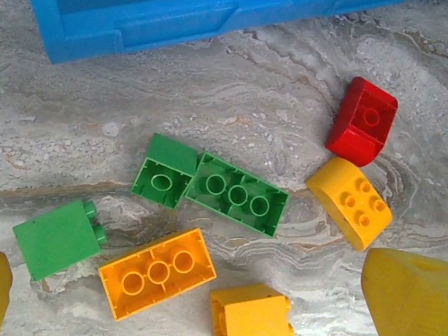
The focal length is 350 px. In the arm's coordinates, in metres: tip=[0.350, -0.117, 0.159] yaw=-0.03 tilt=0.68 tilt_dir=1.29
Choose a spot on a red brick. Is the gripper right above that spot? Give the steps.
Red brick: pixel (363, 122)
Going straight down, the gripper lands at: (141, 236)
Gap right in the picture ≈ 0.156 m
Gap up in the picture ≈ 0.080 m
Picture right, in the arm's axes = (cos(yaw), sin(yaw)) = (cos(-0.03), sin(-0.03)) = (1.000, -0.030)
Picture up, in the arm's axes = (-sin(yaw), cos(yaw)) = (0.030, 1.000)
Move = gap right × picture right + gap up × picture up = 0.156 × (1.000, -0.030) + 0.080 × (0.030, 1.000) = (0.158, 0.075) m
New position = tip + move = (0.350, -0.117) + (0.158, 0.075) = (0.508, -0.042) m
Distance to move = √(0.158² + 0.075²) = 0.175 m
Lined up (within 0.02 m)? 0.175 ≥ 0.02, so no
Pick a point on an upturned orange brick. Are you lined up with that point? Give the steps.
Upturned orange brick: pixel (158, 273)
Going straight down, the gripper lands at: (141, 236)
Gap right in the picture ≈ 0.010 m
Gap up in the picture ≈ -0.021 m
Picture right, in the arm's axes = (cos(yaw), sin(yaw)) = (cos(-0.03), sin(-0.03)) = (1.000, -0.030)
Picture up, in the arm's axes = (-sin(yaw), cos(yaw)) = (0.030, 1.000)
Move = gap right × picture right + gap up × picture up = 0.010 × (1.000, -0.030) + (-0.021) × (0.030, 1.000) = (0.009, -0.021) m
New position = tip + move = (0.350, -0.117) + (0.009, -0.021) = (0.359, -0.138) m
Distance to move = √(0.009² + (-0.021)²) = 0.023 m
Lined up (within 0.02 m)? 0.023 ≥ 0.02, so no
